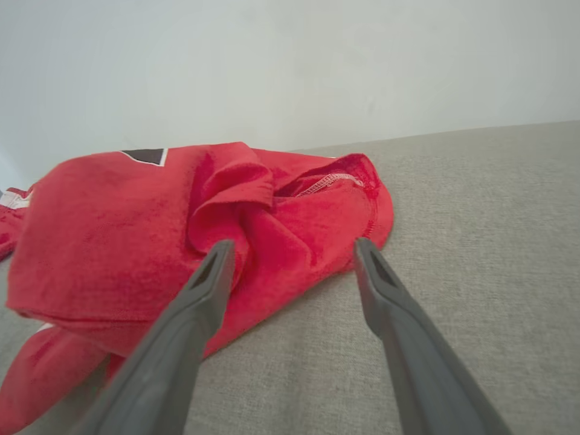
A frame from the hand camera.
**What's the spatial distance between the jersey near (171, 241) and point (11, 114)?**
approx. 1014mm

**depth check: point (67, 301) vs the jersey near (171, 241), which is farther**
the jersey near (171, 241)

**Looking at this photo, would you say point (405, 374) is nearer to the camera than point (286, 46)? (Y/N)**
Y

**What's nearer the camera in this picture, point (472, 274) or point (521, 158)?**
point (472, 274)

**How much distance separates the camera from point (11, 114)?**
approx. 831mm

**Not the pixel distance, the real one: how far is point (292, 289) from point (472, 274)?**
approx. 105mm

